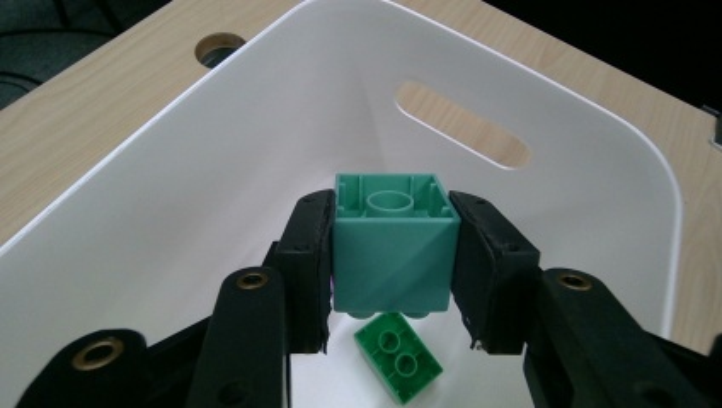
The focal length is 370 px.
Prompt: what is distance of the green brick @ (401, 356) to the camera
Report lengths in millimeters. Digits only.
Response: 216

Prompt: I'm trying to figure out if the spot at (160, 90) or the teal brick @ (392, 247) is closer to the camera. Which?
Response: teal brick @ (392, 247)

Prompt: What's the range from the camera to the spot at (45, 255)? Report lengths in millimeters. Digits only.
Response: 118

Prompt: Hey, which is nearer the camera, the spot at (303, 94) or the spot at (470, 284)?
Response: spot at (470, 284)

